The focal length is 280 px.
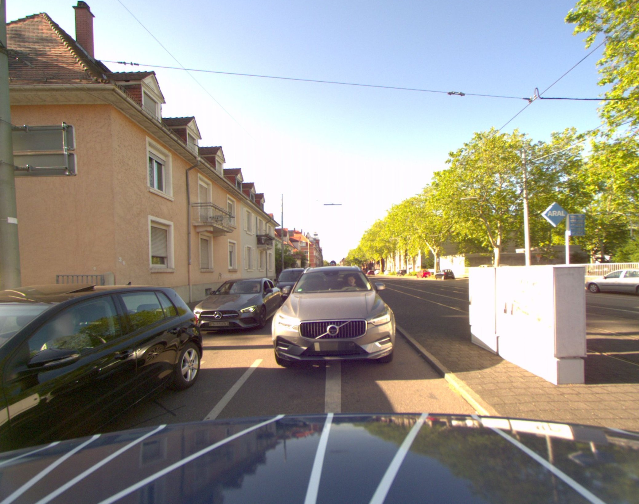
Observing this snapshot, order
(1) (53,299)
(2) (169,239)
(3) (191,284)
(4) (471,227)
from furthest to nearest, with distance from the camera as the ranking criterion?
(4) (471,227) → (3) (191,284) → (2) (169,239) → (1) (53,299)

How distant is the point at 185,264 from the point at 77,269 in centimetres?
462

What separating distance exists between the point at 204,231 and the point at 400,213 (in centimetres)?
4043

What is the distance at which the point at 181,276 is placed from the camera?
13604mm

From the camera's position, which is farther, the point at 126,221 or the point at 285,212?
the point at 285,212

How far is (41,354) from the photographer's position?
3.04m

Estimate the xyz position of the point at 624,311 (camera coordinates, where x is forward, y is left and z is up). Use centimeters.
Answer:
(829, -965, -188)

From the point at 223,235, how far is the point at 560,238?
5585 centimetres

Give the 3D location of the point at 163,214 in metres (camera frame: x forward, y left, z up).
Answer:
(12.48, 6.67, 1.55)

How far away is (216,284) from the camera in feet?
57.1

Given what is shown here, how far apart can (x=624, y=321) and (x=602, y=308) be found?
2645 millimetres

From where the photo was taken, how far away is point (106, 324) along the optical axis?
2804mm

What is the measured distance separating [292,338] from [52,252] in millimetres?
10289

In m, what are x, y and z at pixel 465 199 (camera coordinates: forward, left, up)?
(24.78, -13.10, 4.61)

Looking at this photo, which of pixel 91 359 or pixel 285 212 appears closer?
pixel 91 359

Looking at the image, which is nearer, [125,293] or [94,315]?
[94,315]

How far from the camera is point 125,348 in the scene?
9.65 ft

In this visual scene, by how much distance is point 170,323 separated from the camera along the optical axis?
12.4 feet

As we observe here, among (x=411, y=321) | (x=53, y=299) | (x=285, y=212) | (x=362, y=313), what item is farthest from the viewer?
(x=285, y=212)

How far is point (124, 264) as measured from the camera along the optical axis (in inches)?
395

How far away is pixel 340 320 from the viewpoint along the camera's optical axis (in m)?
3.91

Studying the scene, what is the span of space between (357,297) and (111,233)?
892cm

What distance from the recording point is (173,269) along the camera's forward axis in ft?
42.7
